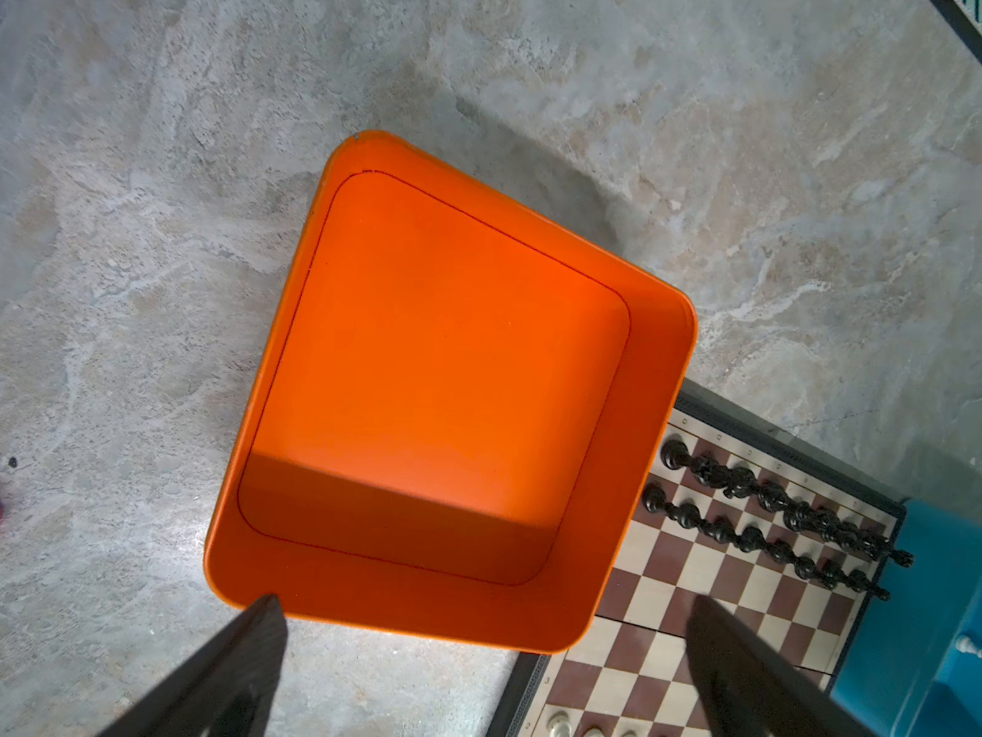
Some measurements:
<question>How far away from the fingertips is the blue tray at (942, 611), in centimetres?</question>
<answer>43.5cm</answer>
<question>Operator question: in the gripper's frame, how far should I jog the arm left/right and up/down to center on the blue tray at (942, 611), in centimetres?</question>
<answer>35.4cm to the right, then 20.7cm down</answer>
